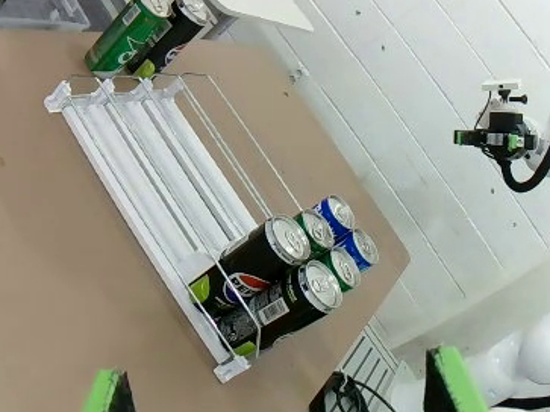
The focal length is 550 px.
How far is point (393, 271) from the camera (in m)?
1.059
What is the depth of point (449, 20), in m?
1.965
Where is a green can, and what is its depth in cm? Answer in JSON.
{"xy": [140, 23], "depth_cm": 64.1}
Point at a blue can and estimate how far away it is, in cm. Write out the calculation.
Location: (359, 246)
Opposite edges: (348, 233), (373, 262)
Size in pixels = sqrt((373 - 348)^2 + (262 - 233)^2) = 38 px
Actual size ≈ 4.7 cm
Distance = focal length * actual size / size in pixels = 550 * 4.7 / 38 = 68.0 cm
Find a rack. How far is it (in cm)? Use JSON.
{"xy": [153, 159], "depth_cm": 67.8}
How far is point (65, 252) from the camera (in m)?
0.501
